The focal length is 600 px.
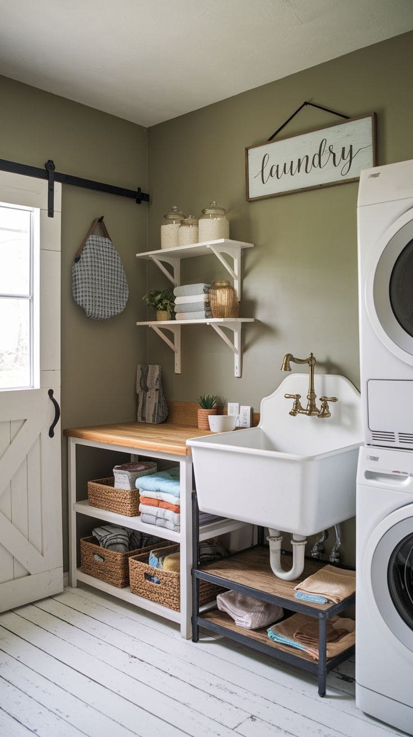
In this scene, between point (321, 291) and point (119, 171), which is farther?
point (119, 171)

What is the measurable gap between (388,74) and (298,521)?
1808mm

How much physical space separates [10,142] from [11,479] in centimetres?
160

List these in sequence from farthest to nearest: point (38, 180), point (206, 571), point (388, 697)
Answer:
point (38, 180)
point (206, 571)
point (388, 697)

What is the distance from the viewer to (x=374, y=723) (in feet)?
6.45

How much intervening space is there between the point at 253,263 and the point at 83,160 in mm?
1093

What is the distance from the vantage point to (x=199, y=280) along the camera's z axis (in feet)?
10.6

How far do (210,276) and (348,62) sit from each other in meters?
1.18

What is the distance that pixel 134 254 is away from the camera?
11.4ft

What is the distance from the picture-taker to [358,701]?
201 cm

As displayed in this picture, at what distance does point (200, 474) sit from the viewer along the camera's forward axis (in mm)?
2385

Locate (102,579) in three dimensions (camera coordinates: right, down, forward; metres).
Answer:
(-0.52, 1.06, 3.01)

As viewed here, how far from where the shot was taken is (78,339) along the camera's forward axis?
10.5 ft

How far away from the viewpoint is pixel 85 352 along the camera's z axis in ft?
10.6

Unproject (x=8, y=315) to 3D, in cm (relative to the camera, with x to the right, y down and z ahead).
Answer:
(-95, -26, 290)

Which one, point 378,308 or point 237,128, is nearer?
point 378,308

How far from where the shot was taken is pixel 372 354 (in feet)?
6.48

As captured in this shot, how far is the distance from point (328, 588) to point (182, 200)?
2152mm

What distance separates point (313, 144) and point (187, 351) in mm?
1247

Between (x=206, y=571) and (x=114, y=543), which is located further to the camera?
(x=114, y=543)

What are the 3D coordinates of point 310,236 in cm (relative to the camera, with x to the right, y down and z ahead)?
(47, -60, 273)

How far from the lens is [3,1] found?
2225 millimetres

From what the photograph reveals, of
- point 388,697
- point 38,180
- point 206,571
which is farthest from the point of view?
point 38,180
